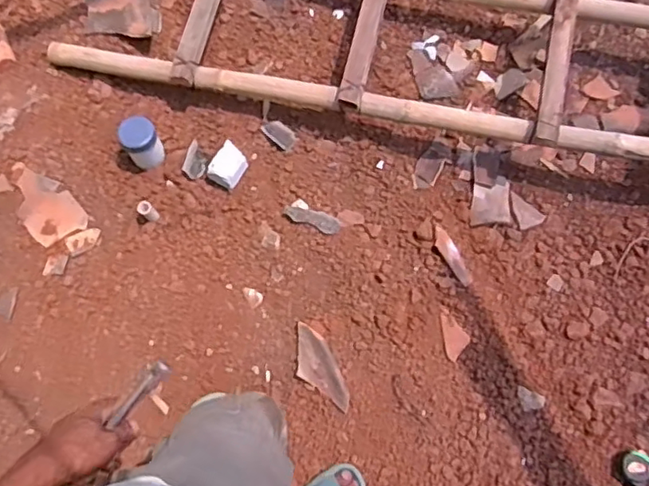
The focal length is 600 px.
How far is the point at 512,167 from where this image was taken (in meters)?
1.53

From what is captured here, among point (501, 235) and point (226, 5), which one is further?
point (226, 5)

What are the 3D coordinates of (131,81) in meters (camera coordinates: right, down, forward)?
(-0.541, -0.453, 1.678)

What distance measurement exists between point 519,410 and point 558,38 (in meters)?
0.88

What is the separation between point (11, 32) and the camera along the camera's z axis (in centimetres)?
169.1

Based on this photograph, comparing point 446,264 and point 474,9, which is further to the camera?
point 474,9

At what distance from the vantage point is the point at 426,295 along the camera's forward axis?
4.818ft

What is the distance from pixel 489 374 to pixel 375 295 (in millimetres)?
326

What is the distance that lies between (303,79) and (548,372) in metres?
0.98

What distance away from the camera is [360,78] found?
4.784 ft

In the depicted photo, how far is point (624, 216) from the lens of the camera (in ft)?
4.91

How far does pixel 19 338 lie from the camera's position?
1485 millimetres

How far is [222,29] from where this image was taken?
1.69m

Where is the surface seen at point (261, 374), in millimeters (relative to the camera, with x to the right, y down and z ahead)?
(-151, 312, 1423)

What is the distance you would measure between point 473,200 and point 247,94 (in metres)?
0.65

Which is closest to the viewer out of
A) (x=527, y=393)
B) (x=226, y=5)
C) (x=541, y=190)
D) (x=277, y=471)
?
(x=277, y=471)

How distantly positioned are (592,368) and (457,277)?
1.218 ft

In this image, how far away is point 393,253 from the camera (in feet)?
4.91

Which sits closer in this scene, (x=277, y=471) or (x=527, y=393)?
(x=277, y=471)

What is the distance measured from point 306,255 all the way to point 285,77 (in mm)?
504

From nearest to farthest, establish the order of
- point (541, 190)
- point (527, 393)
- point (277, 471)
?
point (277, 471)
point (527, 393)
point (541, 190)

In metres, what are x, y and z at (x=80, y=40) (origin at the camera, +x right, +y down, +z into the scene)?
(-0.700, -0.581, 1.711)

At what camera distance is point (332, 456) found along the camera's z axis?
1.37 meters
